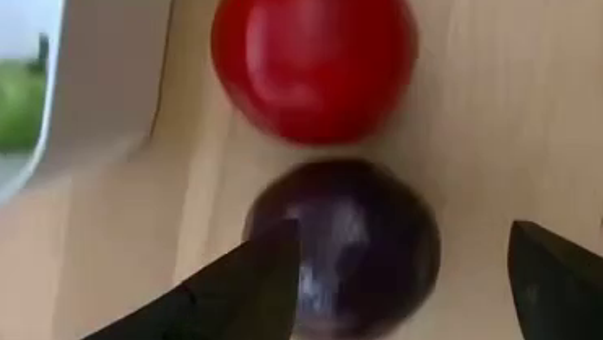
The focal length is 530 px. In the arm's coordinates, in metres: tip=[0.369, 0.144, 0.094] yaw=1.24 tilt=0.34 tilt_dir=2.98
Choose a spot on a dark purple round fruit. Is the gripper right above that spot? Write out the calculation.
Dark purple round fruit: at (356, 249)
Spot straight below the gripper: (405, 204)
Offset right in the image: about -0.015 m
Offset up in the image: about -0.014 m
Image right, in the arm's axes = (cos(yaw), sin(yaw)) = (cos(1.24), sin(1.24)) = (0.325, 0.946)
Image up, in the arm's axes = (-sin(yaw), cos(yaw)) = (-0.946, 0.325)
Move = offset right * image right + offset up * image up = -0.015 * (0.325, 0.946) + (-0.014) * (-0.946, 0.325) = (0.008, -0.019) m
Goal = tip + move = (0.369, 0.144) + (0.008, -0.019) = (0.377, 0.125) m
Length of the move = sqrt(0.008^2 + (-0.019)^2) = 0.021 m
Lined up (within 0.02 m)? 0.021 >= 0.02, so no
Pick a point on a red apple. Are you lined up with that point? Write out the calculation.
Red apple: at (311, 43)
Spot straight below the gripper: (405, 204)
Offset right in the image: about -0.028 m
Offset up in the image: about 0.050 m
Image right, in the arm's axes = (cos(yaw), sin(yaw)) = (cos(1.24), sin(1.24)) = (0.325, 0.946)
Image up, in the arm's axes = (-sin(yaw), cos(yaw)) = (-0.946, 0.325)
Move = offset right * image right + offset up * image up = -0.028 * (0.325, 0.946) + 0.050 * (-0.946, 0.325) = (-0.056, -0.010) m
Goal = tip + move = (0.369, 0.144) + (-0.056, -0.010) = (0.313, 0.134) m
Length of the move = sqrt((-0.056)^2 + (-0.010)^2) = 0.057 m
Lined up (within 0.02 m)? 0.057 >= 0.02, so no
